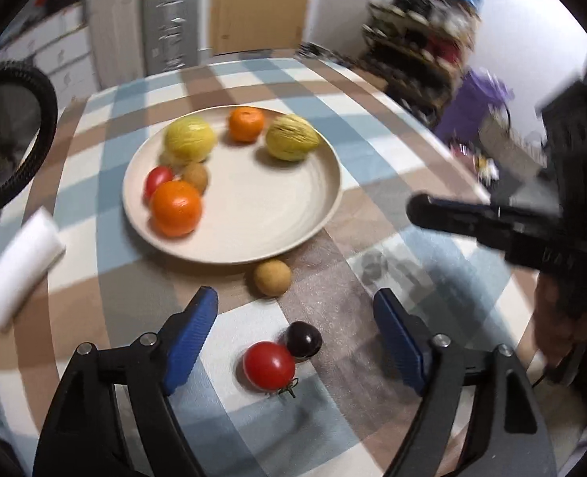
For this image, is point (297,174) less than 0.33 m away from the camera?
yes

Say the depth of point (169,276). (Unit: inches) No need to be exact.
7

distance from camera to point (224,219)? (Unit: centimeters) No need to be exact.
20

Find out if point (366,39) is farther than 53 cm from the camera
yes

